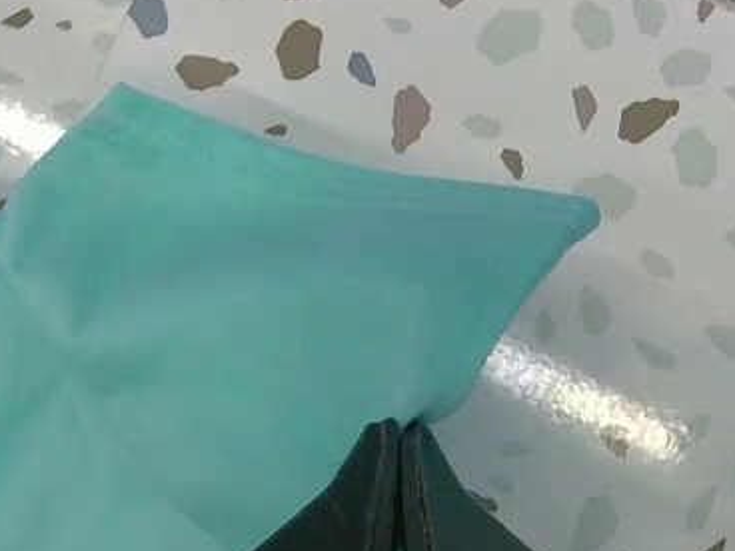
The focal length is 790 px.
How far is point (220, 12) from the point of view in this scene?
260mm

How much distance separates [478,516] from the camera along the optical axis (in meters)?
0.096

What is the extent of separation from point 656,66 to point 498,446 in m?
0.129

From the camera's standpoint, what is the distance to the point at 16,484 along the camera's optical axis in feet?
0.823

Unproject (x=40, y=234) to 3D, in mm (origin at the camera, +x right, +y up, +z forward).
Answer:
(-101, 12, 250)

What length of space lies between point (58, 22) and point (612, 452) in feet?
0.734

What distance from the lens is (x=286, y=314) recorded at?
0.230 meters

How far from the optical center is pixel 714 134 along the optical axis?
24.6 cm

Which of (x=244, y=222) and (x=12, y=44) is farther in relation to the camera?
(x=12, y=44)

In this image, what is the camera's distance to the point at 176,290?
24.0 centimetres

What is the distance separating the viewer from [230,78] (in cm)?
25.8

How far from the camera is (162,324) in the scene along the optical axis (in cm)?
24.0

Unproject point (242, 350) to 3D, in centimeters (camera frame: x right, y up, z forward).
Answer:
(-3.7, -2.2, 23.4)

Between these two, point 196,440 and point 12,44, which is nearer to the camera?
point 196,440

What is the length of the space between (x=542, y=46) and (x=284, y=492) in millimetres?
159

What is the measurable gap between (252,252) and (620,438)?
5.04 inches

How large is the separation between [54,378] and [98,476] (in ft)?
0.111

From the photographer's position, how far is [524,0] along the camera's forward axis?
252 millimetres

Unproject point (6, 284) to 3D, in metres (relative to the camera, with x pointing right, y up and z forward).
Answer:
(-0.113, -0.003, 0.253)

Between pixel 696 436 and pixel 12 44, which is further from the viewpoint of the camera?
pixel 12 44
